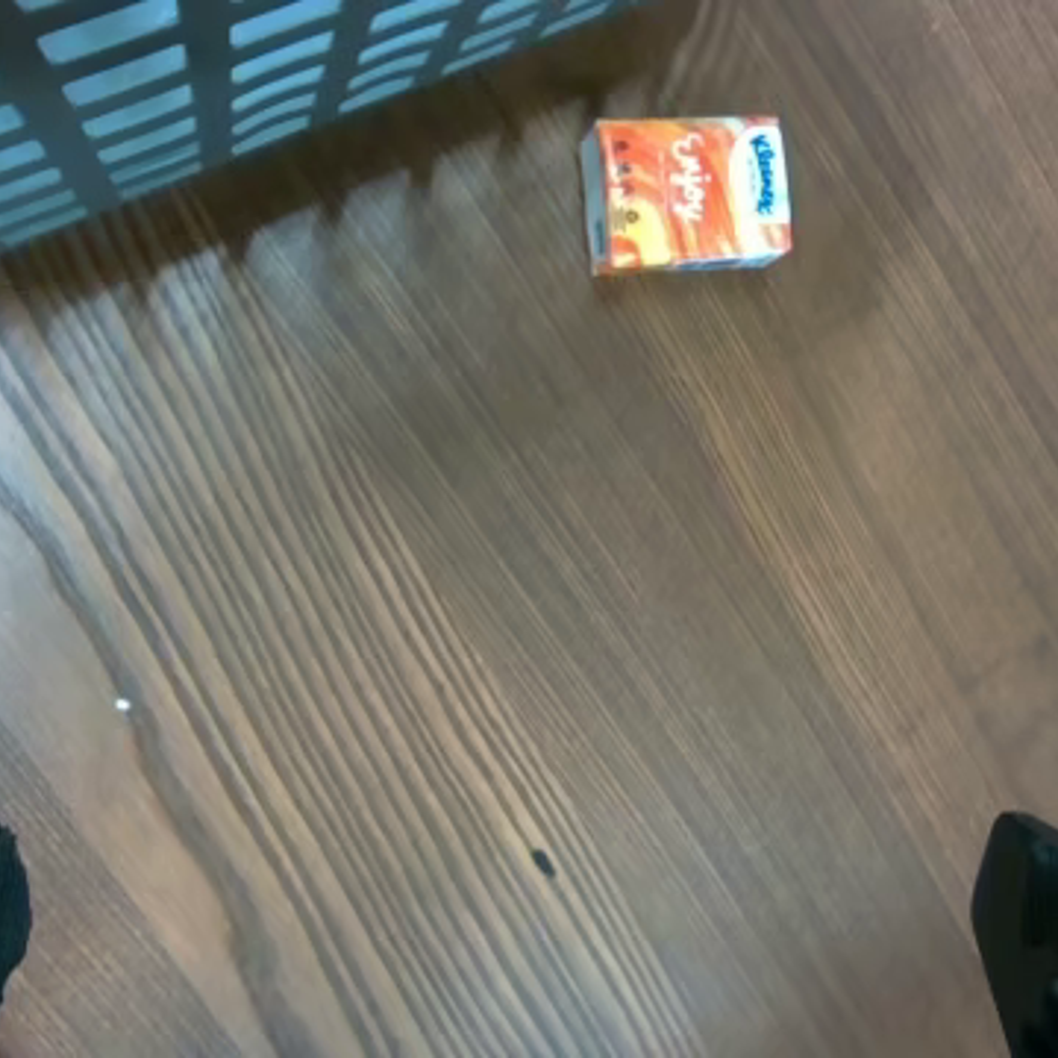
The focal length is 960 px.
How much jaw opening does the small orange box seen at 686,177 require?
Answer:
It measures about 5.2cm.
